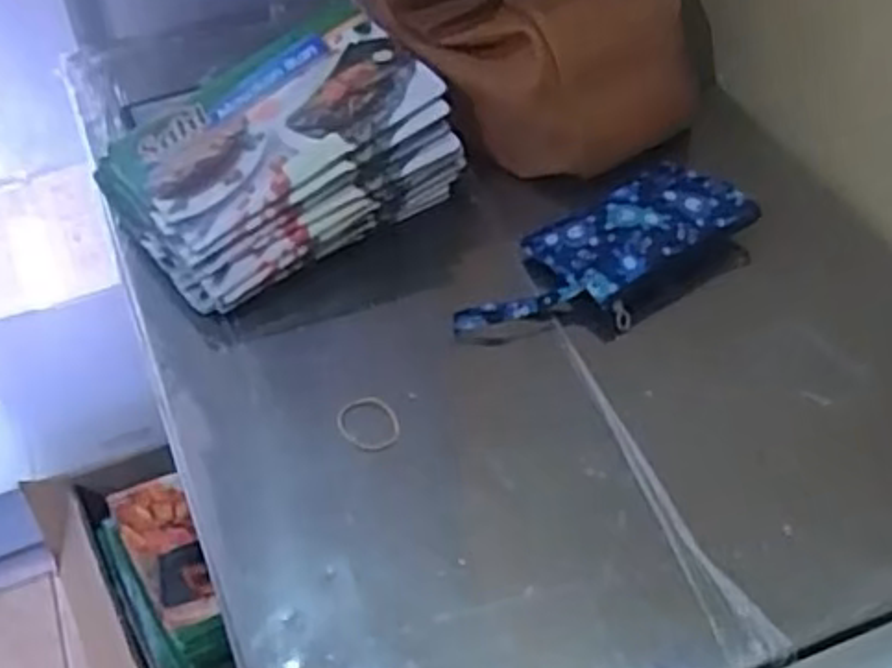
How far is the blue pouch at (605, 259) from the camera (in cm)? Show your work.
Edge pixels: (455, 333), (759, 208)
True size ≈ 27.4 cm
Apparent size = √((759 − 455)² + (333 − 208)²) = 329 px
Focal length ≈ 1060 px
Depth = focal length × true size / apparent size = 1060 × 27.4 / 329 = 88.3 cm
